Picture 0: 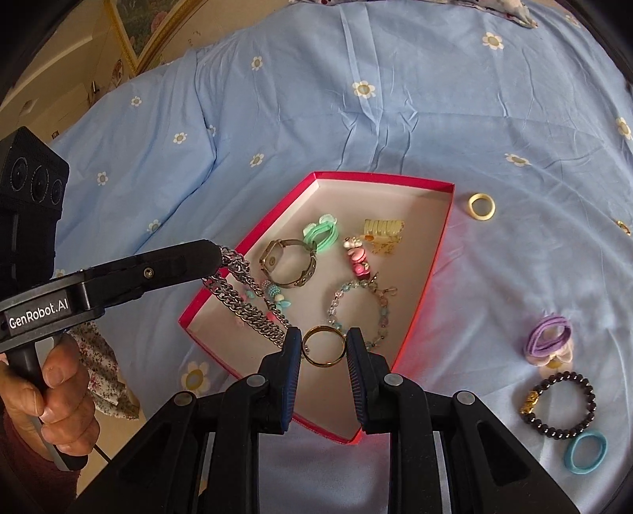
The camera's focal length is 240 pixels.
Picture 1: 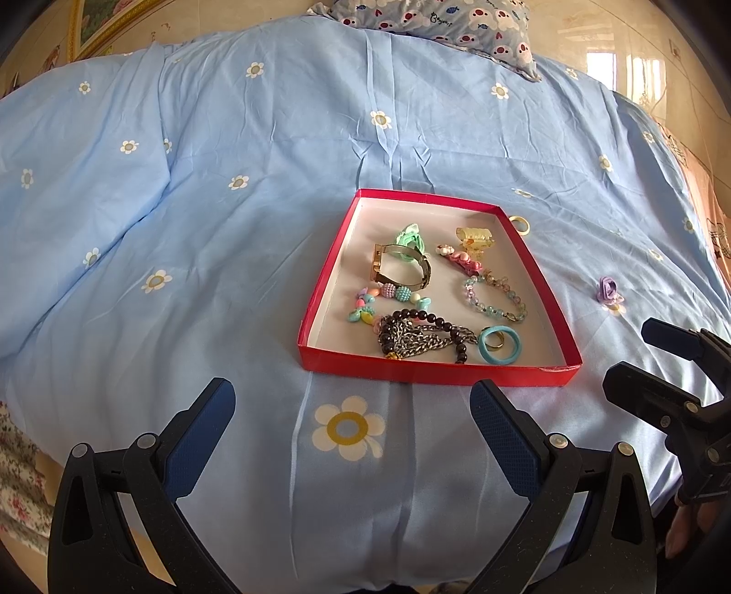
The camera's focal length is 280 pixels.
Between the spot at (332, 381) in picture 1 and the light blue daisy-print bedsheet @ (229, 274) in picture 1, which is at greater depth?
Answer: The light blue daisy-print bedsheet @ (229, 274) in picture 1.
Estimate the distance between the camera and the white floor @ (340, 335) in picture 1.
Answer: 220 millimetres.
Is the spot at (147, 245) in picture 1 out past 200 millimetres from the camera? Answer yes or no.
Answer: Yes.
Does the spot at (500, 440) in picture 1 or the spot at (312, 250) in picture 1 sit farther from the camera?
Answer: The spot at (312, 250) in picture 1.
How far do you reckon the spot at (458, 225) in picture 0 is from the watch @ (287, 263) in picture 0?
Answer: 202 millimetres.
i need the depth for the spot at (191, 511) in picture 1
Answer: 120 millimetres.
